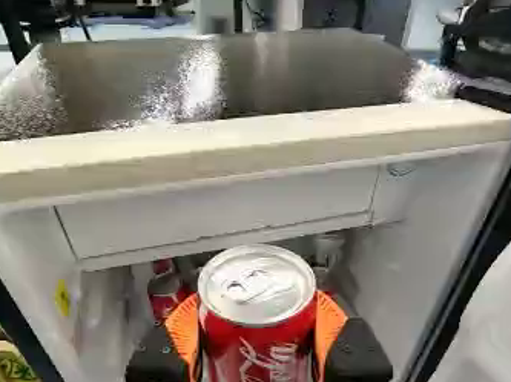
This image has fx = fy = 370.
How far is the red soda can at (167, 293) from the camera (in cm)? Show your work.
Actual size ≈ 5.6 cm
Opposite edges: (150, 302), (184, 285)
Apparent size = sqrt((184 - 150)^2 + (302 - 285)^2) = 38 px
Depth = focal length * actual size / apparent size = 370 * 5.6 / 38 = 54.5 cm
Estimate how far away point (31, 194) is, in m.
0.229
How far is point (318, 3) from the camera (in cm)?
277.0
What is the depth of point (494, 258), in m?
0.344
